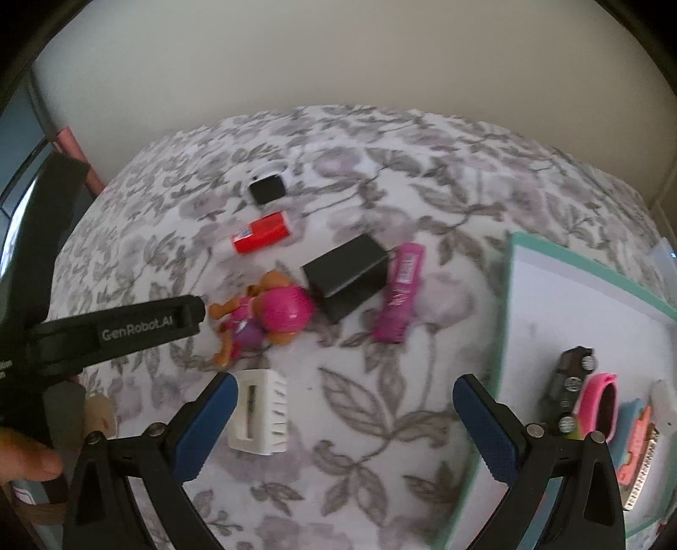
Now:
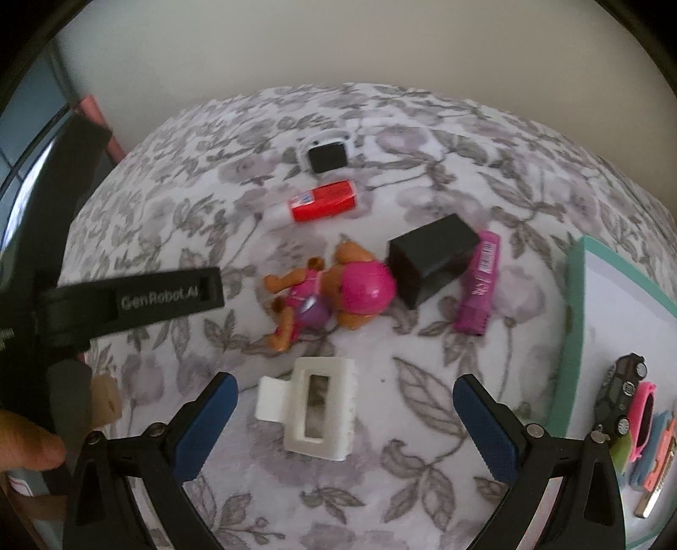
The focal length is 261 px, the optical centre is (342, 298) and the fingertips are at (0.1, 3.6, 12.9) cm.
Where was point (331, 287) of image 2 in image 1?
[259, 311]
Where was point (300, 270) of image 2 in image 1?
[238, 297]
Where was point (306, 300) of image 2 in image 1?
[240, 323]
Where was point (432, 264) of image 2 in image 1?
[340, 283]
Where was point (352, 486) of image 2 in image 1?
[291, 482]
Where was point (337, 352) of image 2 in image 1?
[271, 365]
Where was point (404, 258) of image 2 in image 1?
[315, 281]
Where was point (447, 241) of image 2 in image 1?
[355, 261]
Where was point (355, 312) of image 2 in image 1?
[280, 331]
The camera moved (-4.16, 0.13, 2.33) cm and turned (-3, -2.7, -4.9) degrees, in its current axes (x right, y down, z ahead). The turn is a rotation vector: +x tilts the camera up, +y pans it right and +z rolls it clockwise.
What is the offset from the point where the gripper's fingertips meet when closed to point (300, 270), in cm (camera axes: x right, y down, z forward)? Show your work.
Same point in image 1: (238, 297)
Lens distortion: too large to triangulate
Depth by eye ≈ 15.5 cm
Right of the camera = (x - centre x) * depth / focal length = (300 - 342) * 15.5 / 261 = -2.5 cm
Down from the camera = (y - centre y) * depth / focal length = (270 - 298) * 15.5 / 261 = -1.7 cm
Offset = (right, down, depth) - fingertips = (-2.5, -1.7, 15.5) - (0.1, 3.6, 12.9) = (-2.6, -5.3, 2.6) cm
Is that point where the fingertips would close? no
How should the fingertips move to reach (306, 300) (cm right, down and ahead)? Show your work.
Same point in image 1: (240, 323)
Lens distortion: too large to triangulate
Depth by eye ≈ 14.6 cm
Right of the camera = (x - centre x) * depth / focal length = (306 - 342) * 14.6 / 261 = -2.0 cm
Down from the camera = (y - centre y) * depth / focal length = (300 - 298) * 14.6 / 261 = 0.1 cm
Offset = (right, down, depth) - fingertips = (-2.0, 0.1, 14.6) - (0.1, 3.6, 12.9) = (-2.1, -3.5, 1.7) cm
Is that point where the fingertips would close? no
